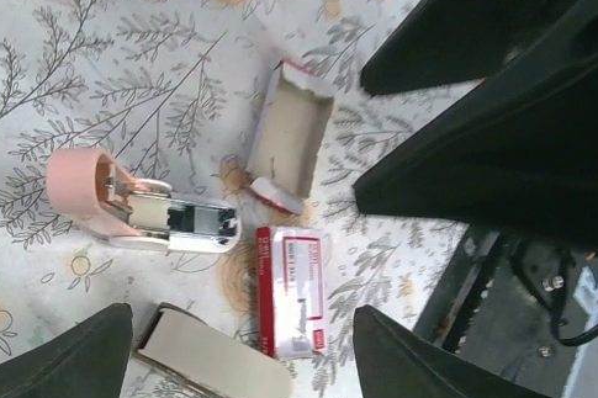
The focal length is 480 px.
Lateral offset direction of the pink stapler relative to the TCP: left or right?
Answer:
Left.
